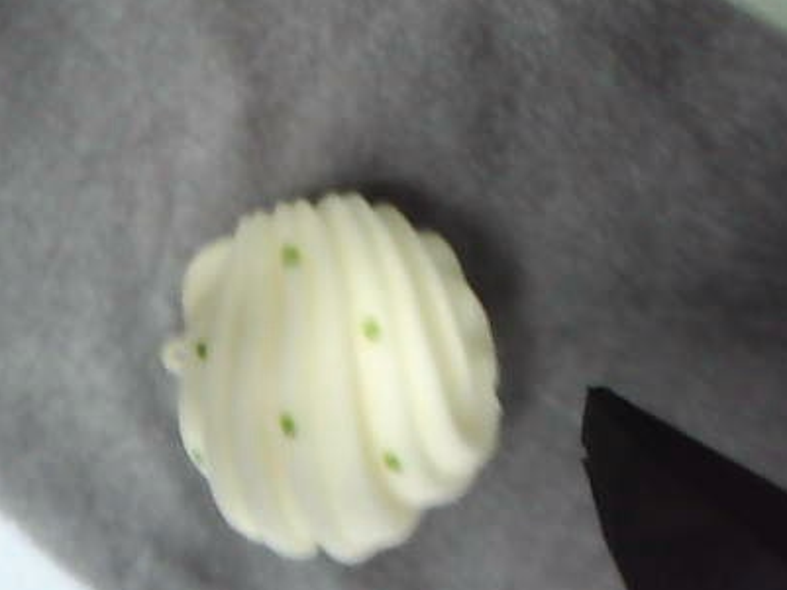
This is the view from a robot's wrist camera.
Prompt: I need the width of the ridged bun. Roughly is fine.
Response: About 54 mm.

